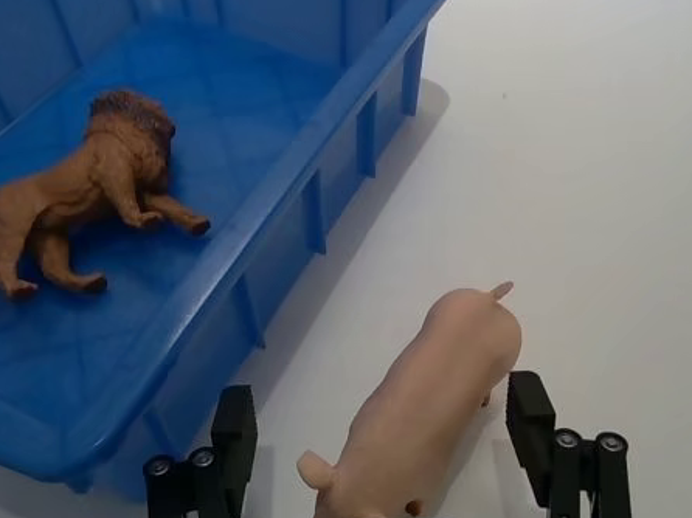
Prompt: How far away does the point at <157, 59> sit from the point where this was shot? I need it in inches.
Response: 12.5 inches

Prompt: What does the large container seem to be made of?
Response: Plastic

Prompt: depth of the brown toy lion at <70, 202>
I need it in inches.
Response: 9.0 inches

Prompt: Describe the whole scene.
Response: A blue bin with a brown toy lion lying inside it sits on a white surface. Next to the bin, a pale pink toy pig is on the surface between the two black fingers of a gripper.

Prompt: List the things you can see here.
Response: Toy lion, toy pig, blue bin, black gripper fingers, white surface

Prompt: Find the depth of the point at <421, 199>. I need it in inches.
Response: 10.5 inches

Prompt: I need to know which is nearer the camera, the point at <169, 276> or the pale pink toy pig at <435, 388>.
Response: the pale pink toy pig at <435, 388>

